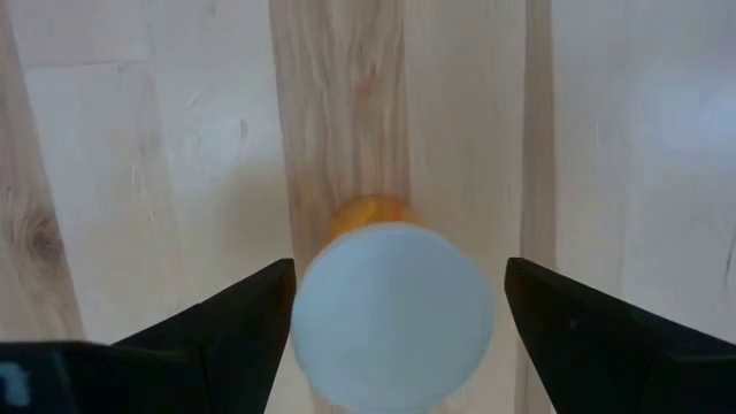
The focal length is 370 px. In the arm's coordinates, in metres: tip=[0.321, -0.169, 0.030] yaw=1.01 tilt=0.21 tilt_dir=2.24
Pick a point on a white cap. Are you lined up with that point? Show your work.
White cap: at (393, 316)
Going straight down, the gripper lands at: (405, 276)
Offset right in the picture ≈ -0.007 m
Offset up in the picture ≈ 0.000 m
Picture right, in the arm's axes = (cos(yaw), sin(yaw)) = (cos(1.01), sin(1.01)) = (0.532, 0.847)
Picture up, in the arm's axes = (-sin(yaw), cos(yaw)) = (-0.847, 0.532)
Move = offset right · picture right + offset up · picture up = -0.007 · (0.532, 0.847) + 0.000 · (-0.847, 0.532) = (-0.004, -0.006) m
Goal = tip + move = (0.321, -0.169) + (-0.004, -0.006) = (0.317, -0.175) m
Distance to move = √((-0.004)² + (-0.006)²) = 0.007 m
Lined up (within 0.02 m)? 0.007 < 0.02, so yes
